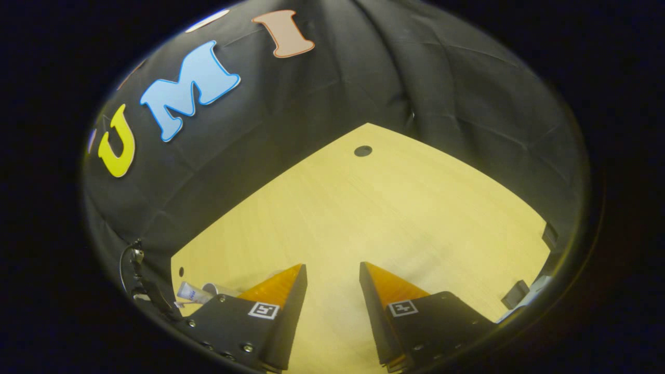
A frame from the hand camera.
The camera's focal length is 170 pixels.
Q1. How far is pixel (398, 189) from where the picture was taken in cm?
A1. Approx. 34.2 centimetres.

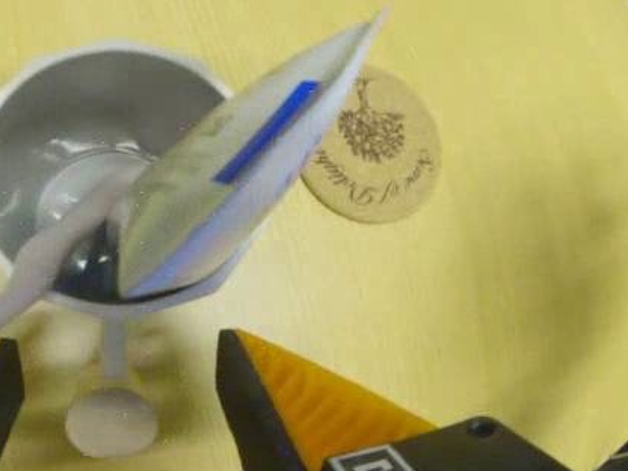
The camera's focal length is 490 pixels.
Q2. How far is pixel (384, 258) from where the picture was taken in cm?
A2. Approx. 28.1 centimetres.

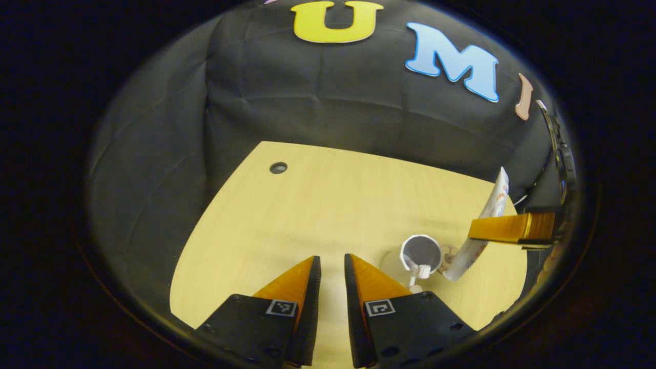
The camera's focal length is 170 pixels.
Q3. How far is pixel (230, 178) from where the picture was taken in cm?
A3. Approx. 44.6 centimetres.

